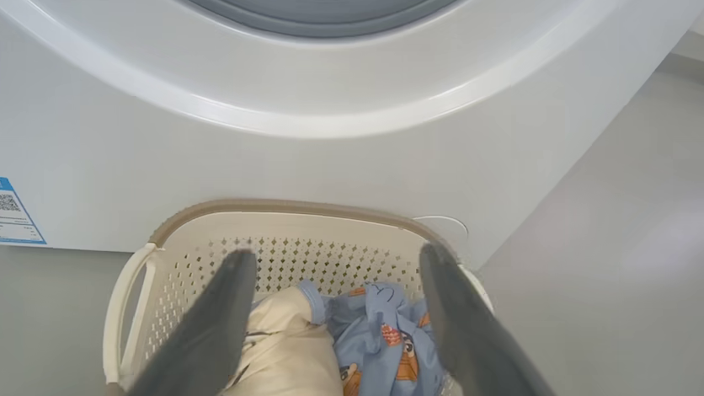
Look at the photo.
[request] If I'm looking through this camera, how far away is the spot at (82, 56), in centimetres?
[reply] Roughly 26.6 centimetres
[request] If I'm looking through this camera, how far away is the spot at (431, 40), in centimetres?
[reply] Roughly 29.6 centimetres
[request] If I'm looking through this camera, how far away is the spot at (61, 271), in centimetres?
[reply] Roughly 43.3 centimetres
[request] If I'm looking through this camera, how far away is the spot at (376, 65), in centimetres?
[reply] Roughly 30.8 centimetres
